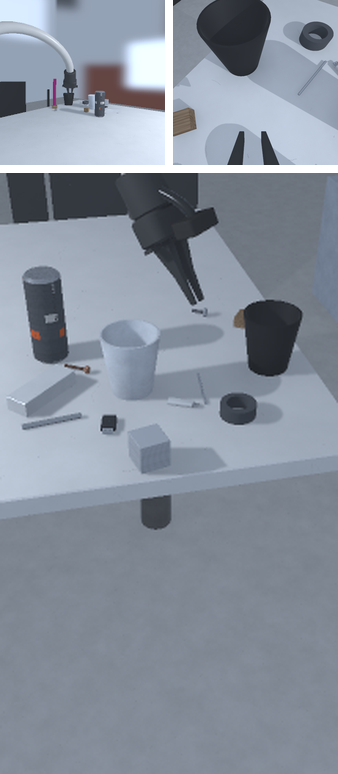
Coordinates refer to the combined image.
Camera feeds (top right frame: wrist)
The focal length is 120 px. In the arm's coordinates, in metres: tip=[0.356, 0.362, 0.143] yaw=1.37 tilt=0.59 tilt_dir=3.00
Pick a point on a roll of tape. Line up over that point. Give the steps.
Roll of tape: at (317, 30)
Spot straight below the gripper: (254, 135)
Error right in the picture ≈ 0.118 m
Error up in the picture ≈ 0.174 m
Picture right, in the arm's axes = (cos(yaw), sin(yaw)) = (cos(1.37), sin(1.37)) = (0.199, 0.980)
Picture up, in the arm's axes = (-sin(yaw), cos(yaw)) = (-0.980, 0.199)
Move = error right × picture right + error up × picture up = 0.118 × (0.199, 0.980) + 0.174 × (-0.980, 0.199) = (-0.147, 0.150) m
New position = tip + move = (0.356, 0.362) + (-0.147, 0.150) = (0.209, 0.512) m
Length of the move = √((-0.147)² + 0.150²) = 0.210 m
Already lined up (within 0.02 m)? 0.210 ≥ 0.02, so no
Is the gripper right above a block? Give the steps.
Block: at (180, 122)
Spot straight below the gripper: (254, 135)
Error right in the picture ≈ -0.099 m
Error up in the picture ≈ 0.016 m
Picture right, in the arm's axes = (cos(yaw), sin(yaw)) = (cos(1.37), sin(1.37)) = (0.199, 0.980)
Picture up, in the arm's axes = (-sin(yaw), cos(yaw)) = (-0.980, 0.199)
Move = error right × picture right + error up × picture up = -0.099 × (0.199, 0.980) + 0.016 × (-0.980, 0.199) = (-0.035, -0.094) m
New position = tip + move = (0.356, 0.362) + (-0.035, -0.094) = (0.321, 0.268) m
Length of the move = √((-0.035)² + (-0.094)²) = 0.100 m
Lined up (within 0.02 m)? 0.100 ≥ 0.02, so no
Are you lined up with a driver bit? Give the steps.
Driver bit: at (311, 78)
Spot straight below the gripper: (254, 135)
Error right in the picture ≈ 0.091 m
Error up in the picture ≈ 0.082 m
Picture right, in the arm's axes = (cos(yaw), sin(yaw)) = (cos(1.37), sin(1.37)) = (0.199, 0.980)
Picture up, in the arm's axes = (-sin(yaw), cos(yaw)) = (-0.980, 0.199)
Move = error right × picture right + error up × picture up = 0.091 × (0.199, 0.980) + 0.082 × (-0.980, 0.199) = (-0.062, 0.105) m
New position = tip + move = (0.356, 0.362) + (-0.062, 0.105) = (0.294, 0.467) m
Length of the move = √((-0.062)² + 0.105²) = 0.122 m
Lined up (within 0.02 m)? 0.122 ≥ 0.02, so no
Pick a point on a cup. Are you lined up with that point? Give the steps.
Cup: at (235, 31)
Spot straight below the gripper: (254, 135)
Error right in the picture ≈ -0.025 m
Error up in the picture ≈ 0.150 m
Picture right, in the arm's axes = (cos(yaw), sin(yaw)) = (cos(1.37), sin(1.37)) = (0.199, 0.980)
Picture up, in the arm's axes = (-sin(yaw), cos(yaw)) = (-0.980, 0.199)
Move = error right × picture right + error up × picture up = -0.025 × (0.199, 0.980) + 0.150 × (-0.980, 0.199) = (-0.152, 0.005) m
New position = tip + move = (0.356, 0.362) + (-0.152, 0.005) = (0.204, 0.367) m
Length of the move = √((-0.152)² + 0.005²) = 0.152 m
Lined up (within 0.02 m)? 0.152 ≥ 0.02, so no
